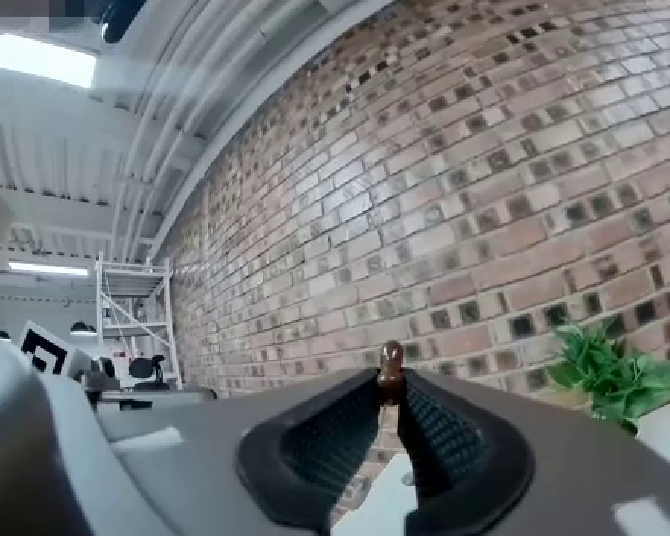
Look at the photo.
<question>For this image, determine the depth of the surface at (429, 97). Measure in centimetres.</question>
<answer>50.5 centimetres</answer>
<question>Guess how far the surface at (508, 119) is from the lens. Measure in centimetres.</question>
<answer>37.0 centimetres</answer>
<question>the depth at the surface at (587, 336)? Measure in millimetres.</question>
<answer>209 millimetres</answer>
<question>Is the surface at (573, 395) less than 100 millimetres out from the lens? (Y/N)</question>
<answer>N</answer>
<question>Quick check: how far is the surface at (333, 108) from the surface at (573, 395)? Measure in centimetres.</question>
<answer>109.0 centimetres</answer>
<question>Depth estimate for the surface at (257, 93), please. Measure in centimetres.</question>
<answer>119.2 centimetres</answer>
